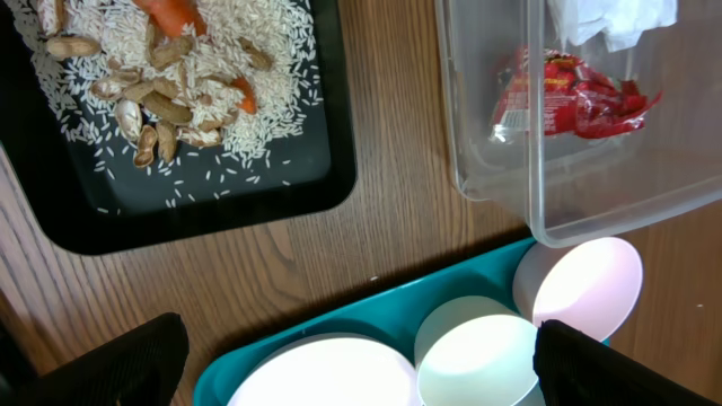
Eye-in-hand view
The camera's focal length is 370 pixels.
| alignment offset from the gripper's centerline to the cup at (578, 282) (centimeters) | 22.2 right / 16.5 down |
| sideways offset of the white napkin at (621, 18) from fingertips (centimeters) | 18.2 right |
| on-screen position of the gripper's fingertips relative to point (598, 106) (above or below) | below |
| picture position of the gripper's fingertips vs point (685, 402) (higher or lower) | higher |
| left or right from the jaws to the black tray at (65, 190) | left |
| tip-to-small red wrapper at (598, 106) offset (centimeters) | 19.4 right / 1.3 up / 23.3 forward |
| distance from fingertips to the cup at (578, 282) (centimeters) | 36.1 |
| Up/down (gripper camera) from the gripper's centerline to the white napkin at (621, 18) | up |
